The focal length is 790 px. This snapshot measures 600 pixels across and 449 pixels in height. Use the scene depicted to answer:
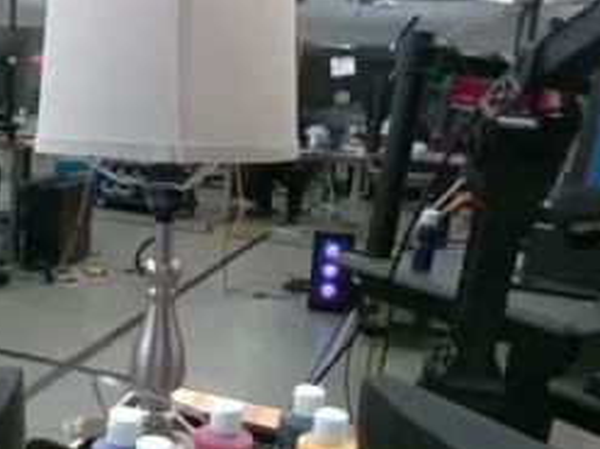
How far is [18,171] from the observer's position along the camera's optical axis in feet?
12.115

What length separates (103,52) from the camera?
61.1cm

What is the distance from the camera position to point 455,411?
3.81 inches

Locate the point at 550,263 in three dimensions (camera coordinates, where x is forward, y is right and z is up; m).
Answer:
(1.203, 0.339, -0.057)

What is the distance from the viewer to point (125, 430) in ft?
1.903

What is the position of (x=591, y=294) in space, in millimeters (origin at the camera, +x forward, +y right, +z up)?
(1183, 387, -99)

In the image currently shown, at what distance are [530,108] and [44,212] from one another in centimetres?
336.9

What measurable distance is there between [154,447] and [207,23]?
318 mm

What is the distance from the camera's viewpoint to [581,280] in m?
1.194

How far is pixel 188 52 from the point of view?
59.4 centimetres

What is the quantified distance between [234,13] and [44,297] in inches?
115.67

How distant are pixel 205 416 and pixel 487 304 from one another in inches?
11.97

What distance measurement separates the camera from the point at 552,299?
3.754 feet

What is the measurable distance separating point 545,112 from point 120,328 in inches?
101.82

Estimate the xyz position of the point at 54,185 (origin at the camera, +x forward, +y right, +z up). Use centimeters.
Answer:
(378.2, -121.5, 19.7)

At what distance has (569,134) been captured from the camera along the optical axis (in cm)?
76.7

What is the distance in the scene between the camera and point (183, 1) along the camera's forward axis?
588 millimetres

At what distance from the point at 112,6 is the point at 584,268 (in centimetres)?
81.9
